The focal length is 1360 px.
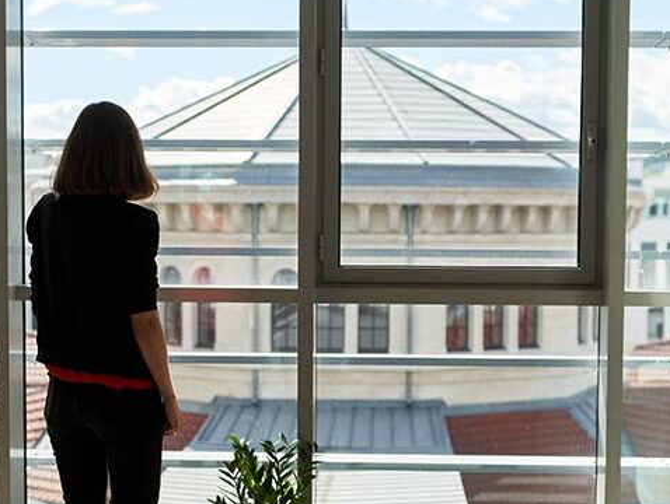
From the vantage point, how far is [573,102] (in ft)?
14.9

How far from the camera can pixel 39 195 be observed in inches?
185

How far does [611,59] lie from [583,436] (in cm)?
126

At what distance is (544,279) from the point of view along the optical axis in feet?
15.0

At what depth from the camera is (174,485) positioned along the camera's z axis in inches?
183

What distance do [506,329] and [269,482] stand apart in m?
0.95

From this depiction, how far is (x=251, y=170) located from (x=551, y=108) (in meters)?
1.03

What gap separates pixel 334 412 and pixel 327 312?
340 mm

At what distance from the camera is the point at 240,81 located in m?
4.60

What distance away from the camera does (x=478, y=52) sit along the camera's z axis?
179 inches

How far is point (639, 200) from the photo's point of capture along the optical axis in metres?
4.50

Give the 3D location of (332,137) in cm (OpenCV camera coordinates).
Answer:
(-1, -38, 459)

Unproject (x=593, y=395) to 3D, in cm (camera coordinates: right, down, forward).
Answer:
(87, 48, 457)

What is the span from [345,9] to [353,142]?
1.45ft

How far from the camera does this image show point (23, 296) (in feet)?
15.2

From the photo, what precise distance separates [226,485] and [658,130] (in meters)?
1.88

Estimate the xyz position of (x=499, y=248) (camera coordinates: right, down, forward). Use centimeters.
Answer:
(56, -1, 460)

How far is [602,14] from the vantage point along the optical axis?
452cm
